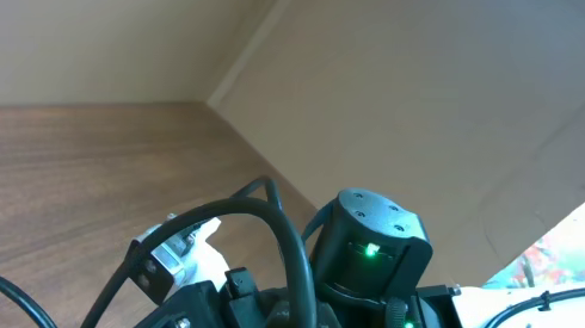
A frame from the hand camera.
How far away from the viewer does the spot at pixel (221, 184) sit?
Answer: Approx. 763 mm
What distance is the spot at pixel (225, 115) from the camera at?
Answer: Approx. 1017 mm
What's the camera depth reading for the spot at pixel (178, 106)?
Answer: Approx. 897 mm
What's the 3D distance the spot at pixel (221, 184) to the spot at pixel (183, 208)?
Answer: Approx. 137 mm
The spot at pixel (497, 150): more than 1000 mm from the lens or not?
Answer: Nope
